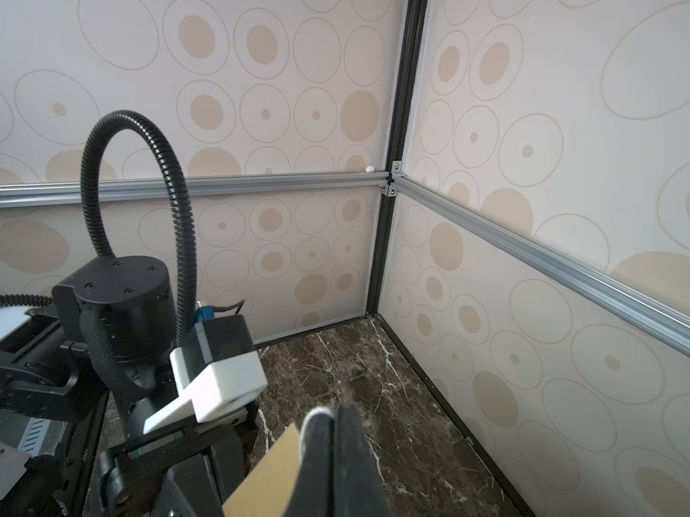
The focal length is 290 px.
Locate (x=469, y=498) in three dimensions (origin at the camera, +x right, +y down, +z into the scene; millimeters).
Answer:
(231, 417, 548)

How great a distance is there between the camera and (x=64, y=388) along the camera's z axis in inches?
8.47

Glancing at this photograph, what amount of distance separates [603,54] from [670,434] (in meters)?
0.457

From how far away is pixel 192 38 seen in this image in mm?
490

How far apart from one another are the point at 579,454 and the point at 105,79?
3.166 feet

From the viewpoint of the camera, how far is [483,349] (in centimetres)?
62.4

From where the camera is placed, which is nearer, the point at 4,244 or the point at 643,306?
the point at 643,306

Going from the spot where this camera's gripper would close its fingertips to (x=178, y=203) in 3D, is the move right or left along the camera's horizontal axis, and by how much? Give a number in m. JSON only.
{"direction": "left", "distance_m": 0.087}

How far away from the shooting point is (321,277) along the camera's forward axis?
33.93 inches

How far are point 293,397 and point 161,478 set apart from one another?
54.2cm

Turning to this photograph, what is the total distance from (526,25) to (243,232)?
2.099 ft

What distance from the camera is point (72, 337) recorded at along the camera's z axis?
0.211 meters

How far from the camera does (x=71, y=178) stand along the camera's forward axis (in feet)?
1.650

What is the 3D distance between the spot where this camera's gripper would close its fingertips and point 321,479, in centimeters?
3.1

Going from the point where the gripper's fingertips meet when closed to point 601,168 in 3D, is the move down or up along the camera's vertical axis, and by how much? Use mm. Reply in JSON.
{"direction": "up", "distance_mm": 162}

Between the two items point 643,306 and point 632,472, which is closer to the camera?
point 643,306

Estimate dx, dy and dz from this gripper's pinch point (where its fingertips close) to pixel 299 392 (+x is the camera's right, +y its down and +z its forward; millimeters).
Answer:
(-107, 249, 596)

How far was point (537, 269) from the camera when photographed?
0.455 metres

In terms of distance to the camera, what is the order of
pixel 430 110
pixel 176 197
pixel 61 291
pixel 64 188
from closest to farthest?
pixel 176 197
pixel 61 291
pixel 64 188
pixel 430 110

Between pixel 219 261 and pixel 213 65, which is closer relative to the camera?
pixel 213 65

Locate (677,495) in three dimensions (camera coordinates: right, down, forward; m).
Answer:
(0.422, 0.282, 0.382)

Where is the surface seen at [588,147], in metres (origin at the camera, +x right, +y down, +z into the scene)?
(0.332, -0.141, 0.403)

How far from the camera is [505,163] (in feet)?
1.684

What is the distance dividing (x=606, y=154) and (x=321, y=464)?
503 millimetres

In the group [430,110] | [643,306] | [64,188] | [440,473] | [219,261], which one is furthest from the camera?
[219,261]

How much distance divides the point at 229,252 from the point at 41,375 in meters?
0.494

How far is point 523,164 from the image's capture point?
19.17 inches
